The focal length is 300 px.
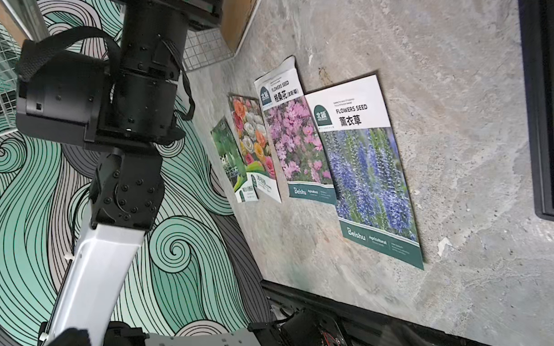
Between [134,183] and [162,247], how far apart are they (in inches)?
22.27

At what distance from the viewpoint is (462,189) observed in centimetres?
24.6

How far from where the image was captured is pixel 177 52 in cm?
26.3

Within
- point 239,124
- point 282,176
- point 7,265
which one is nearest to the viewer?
point 282,176

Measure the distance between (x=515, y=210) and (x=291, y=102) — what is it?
0.212m

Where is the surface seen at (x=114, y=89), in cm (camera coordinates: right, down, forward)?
(-14.3, -6.9, 24.7)

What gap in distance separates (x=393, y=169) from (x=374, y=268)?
0.446 feet

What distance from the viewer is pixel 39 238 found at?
0.670 m

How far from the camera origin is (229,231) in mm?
859

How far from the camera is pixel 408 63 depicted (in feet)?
0.773

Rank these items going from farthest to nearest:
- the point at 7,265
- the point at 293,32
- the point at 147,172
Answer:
the point at 7,265, the point at 293,32, the point at 147,172

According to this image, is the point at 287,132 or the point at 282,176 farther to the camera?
the point at 282,176

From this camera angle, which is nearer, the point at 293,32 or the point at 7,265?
the point at 293,32

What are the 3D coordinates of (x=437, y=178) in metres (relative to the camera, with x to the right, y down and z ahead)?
(0.120, 0.004, 0.258)

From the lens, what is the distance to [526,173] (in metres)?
0.209

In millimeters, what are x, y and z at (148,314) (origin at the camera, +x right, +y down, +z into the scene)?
(-327, 333, 729)

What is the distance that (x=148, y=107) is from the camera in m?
0.258

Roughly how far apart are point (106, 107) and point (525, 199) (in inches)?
12.14

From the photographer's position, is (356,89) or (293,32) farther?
(293,32)

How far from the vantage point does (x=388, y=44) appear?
0.241 m

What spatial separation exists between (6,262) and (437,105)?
887 millimetres

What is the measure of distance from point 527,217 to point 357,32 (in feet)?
0.538

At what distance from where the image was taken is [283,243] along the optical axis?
573 mm
